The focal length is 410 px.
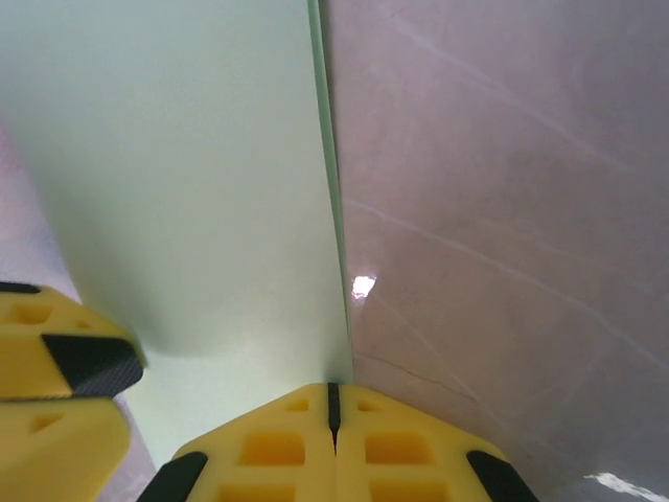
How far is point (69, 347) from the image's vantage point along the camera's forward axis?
0.10m

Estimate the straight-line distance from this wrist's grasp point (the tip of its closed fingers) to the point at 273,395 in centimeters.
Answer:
2.3

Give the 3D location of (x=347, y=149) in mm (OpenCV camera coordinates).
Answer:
(3, -17, 66)

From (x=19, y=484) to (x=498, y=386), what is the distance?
0.09 metres

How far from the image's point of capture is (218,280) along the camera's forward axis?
0.332 feet

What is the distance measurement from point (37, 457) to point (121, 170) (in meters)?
0.07

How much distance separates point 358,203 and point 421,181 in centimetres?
1.2

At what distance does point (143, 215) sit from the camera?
4.27 inches

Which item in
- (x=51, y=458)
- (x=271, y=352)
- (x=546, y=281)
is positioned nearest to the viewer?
(x=546, y=281)

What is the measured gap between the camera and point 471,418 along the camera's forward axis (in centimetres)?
7.3

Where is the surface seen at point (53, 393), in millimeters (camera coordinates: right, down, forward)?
(-73, 37, 107)

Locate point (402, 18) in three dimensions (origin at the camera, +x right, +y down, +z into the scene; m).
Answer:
(0.010, -0.030, 0.053)

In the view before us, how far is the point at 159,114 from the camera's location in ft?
0.29

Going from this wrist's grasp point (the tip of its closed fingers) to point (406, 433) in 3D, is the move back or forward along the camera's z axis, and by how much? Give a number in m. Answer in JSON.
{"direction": "back", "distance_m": 0.023}

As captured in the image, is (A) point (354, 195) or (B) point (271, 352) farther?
(B) point (271, 352)

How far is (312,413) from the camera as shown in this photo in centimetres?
7.6

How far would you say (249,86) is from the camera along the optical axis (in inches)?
2.82

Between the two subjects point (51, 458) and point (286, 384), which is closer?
point (51, 458)

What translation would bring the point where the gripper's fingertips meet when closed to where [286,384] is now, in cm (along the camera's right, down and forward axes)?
(-1.2, -0.2, 1.0)

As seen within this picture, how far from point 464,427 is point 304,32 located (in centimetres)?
7.2

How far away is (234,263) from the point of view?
0.311 feet

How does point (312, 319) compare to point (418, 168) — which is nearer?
point (418, 168)

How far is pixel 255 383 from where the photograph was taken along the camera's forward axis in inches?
4.36

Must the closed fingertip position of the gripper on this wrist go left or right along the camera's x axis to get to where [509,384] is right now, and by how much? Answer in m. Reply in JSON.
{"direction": "right", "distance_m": 0.028}

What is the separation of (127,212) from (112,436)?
57 mm

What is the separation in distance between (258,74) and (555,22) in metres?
0.04

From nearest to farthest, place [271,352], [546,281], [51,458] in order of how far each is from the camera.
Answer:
[546,281]
[51,458]
[271,352]
